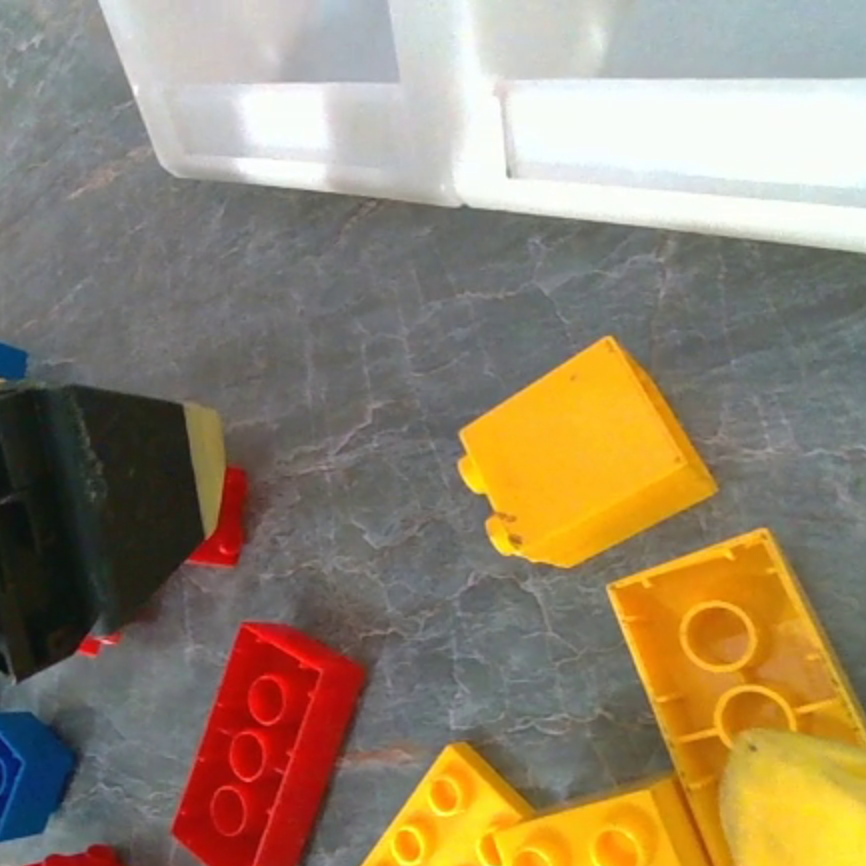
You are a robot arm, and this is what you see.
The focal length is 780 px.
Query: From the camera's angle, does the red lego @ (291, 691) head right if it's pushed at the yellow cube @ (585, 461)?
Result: Yes
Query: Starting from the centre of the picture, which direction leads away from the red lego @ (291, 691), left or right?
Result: Right
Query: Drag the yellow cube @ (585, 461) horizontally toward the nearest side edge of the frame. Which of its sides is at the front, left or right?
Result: Right
